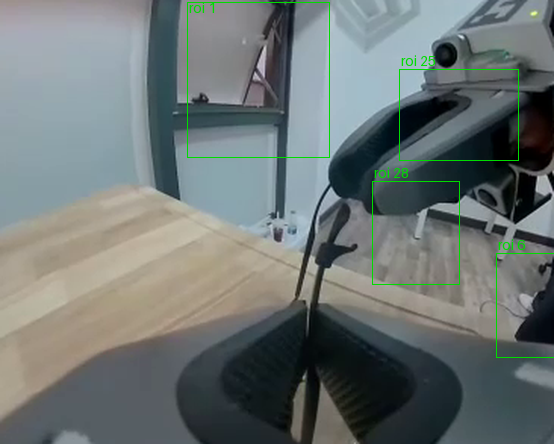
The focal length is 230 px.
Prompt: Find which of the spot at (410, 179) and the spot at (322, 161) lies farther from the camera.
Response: the spot at (322, 161)

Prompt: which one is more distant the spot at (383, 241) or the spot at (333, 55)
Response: the spot at (383, 241)

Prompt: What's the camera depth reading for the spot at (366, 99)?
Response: 2.17 m

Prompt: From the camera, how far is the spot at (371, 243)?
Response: 1.81 m

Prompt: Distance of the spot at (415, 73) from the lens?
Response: 1.79 m

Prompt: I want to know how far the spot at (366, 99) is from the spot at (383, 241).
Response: 1.59 m

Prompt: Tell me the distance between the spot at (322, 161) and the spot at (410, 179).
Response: 1.75 m

